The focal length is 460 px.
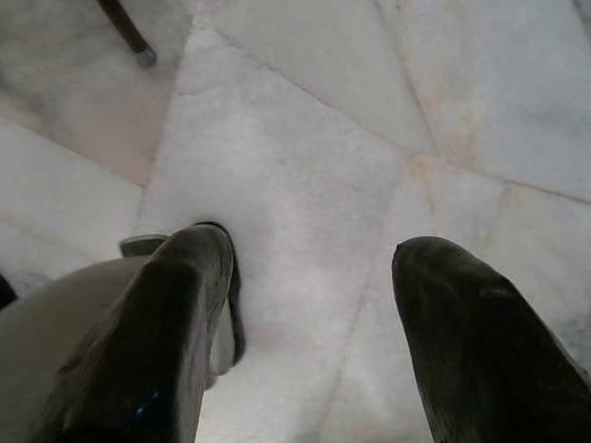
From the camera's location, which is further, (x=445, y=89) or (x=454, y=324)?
(x=445, y=89)

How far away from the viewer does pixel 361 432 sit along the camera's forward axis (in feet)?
2.138

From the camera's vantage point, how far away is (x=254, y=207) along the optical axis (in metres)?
0.630

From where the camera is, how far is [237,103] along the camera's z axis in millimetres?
625

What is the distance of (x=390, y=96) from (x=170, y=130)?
305 millimetres

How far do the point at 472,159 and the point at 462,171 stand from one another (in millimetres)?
23

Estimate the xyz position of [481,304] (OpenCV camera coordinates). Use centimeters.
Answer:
(2.7, 1.2, 6.8)

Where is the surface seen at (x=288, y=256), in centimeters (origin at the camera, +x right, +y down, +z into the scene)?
(-1.0, 4.8, 63.6)

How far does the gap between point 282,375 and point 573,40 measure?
2.039 ft

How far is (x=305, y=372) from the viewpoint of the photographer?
643mm

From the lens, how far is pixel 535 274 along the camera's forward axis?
26.28 inches

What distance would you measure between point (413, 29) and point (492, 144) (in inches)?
7.67

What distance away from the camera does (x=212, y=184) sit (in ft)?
2.046

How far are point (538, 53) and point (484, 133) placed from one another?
0.449ft

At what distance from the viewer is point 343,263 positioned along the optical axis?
0.643 meters

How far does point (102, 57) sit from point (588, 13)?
0.676m

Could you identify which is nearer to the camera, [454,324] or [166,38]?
[454,324]

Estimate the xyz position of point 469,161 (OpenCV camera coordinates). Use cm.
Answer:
(24.2, -8.4, 65.6)

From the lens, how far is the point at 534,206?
0.666 metres

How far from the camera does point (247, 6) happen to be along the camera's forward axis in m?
0.623
